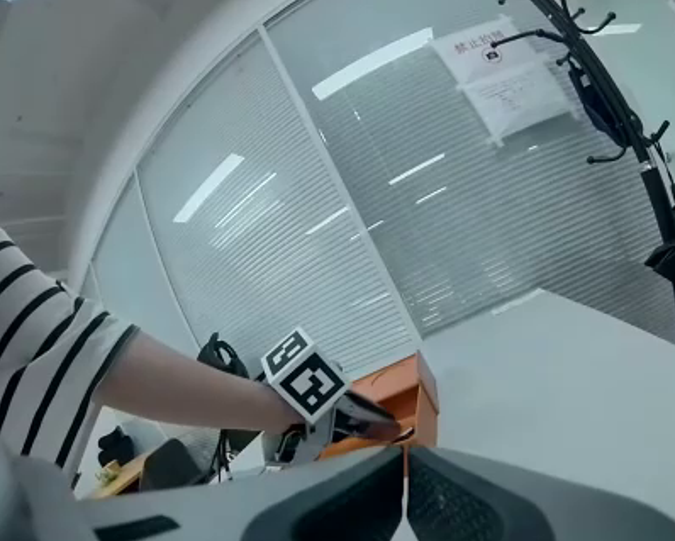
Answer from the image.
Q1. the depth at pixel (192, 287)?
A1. Roughly 131.6 cm

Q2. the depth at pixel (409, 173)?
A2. Roughly 84.8 cm

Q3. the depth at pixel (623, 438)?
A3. Roughly 10.8 cm

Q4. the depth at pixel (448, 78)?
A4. Roughly 76.7 cm

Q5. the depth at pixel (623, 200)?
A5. Roughly 53.2 cm

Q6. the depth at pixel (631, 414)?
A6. Roughly 12.1 cm

